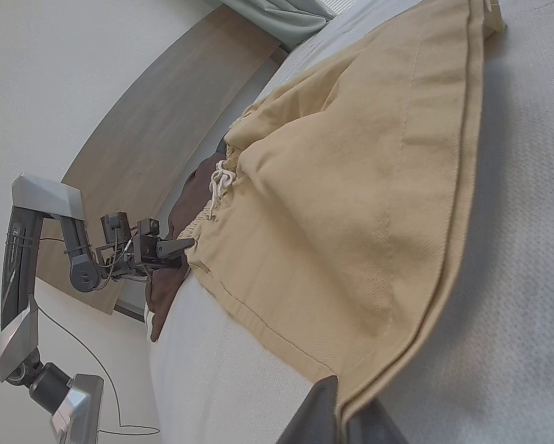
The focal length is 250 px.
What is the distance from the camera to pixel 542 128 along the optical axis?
0.065 metres

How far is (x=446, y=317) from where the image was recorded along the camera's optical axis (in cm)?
7.1

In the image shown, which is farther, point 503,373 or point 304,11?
point 304,11

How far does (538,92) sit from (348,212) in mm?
109

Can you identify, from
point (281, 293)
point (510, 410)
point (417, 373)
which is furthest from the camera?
point (281, 293)

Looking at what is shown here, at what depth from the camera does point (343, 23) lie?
25.03 inches

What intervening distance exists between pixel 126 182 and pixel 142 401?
0.875m

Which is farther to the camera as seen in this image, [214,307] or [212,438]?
[214,307]

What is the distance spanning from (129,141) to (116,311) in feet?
2.106

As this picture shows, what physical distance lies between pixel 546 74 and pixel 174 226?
62.9cm

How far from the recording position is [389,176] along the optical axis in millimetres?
85

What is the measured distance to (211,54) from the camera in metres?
1.111

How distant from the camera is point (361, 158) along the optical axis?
3.96 inches

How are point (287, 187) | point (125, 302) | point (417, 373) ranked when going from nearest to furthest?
1. point (417, 373)
2. point (287, 187)
3. point (125, 302)

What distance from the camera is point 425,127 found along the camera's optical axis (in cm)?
8.0

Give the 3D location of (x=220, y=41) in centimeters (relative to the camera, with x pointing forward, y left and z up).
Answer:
(112.8, 30.9, 86.8)

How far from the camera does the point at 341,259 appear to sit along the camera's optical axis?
9.5cm

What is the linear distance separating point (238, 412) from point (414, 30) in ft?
0.840

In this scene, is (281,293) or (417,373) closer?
(417,373)

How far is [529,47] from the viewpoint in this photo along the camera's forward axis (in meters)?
0.083

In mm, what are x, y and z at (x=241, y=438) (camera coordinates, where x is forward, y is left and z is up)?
(129, 29, -132)

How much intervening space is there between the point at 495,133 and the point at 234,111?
1.205 m

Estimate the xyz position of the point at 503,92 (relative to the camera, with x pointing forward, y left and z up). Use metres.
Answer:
(0.089, -0.109, 0.071)
